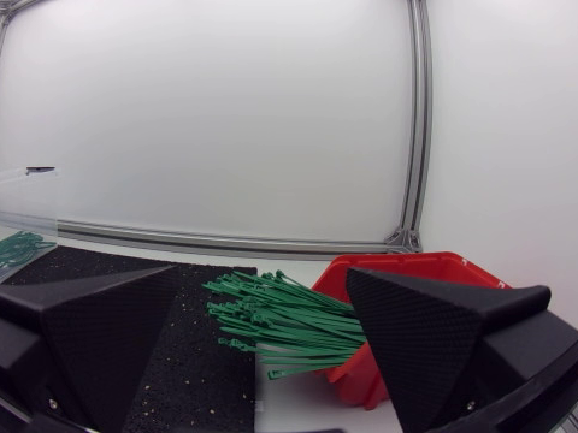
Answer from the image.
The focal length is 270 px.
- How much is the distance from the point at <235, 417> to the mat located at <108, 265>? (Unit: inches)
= 15
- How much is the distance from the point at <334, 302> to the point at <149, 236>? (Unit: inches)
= 18
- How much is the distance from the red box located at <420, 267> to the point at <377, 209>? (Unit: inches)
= 13
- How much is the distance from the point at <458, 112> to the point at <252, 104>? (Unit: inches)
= 18
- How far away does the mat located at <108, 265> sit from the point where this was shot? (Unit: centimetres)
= 44
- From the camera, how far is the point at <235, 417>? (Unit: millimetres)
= 199
